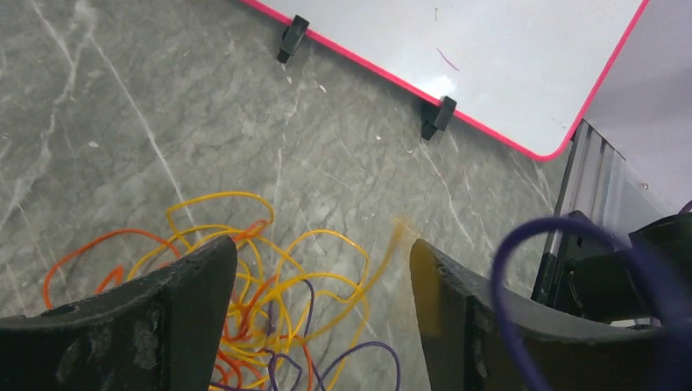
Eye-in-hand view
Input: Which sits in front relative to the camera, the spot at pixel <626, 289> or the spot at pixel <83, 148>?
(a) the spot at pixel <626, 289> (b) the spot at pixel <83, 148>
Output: b
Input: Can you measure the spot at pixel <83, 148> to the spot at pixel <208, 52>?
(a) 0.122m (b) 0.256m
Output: a
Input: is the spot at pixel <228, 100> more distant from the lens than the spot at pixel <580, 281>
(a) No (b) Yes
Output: a
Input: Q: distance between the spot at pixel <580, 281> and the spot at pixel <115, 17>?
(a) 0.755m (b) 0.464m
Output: b
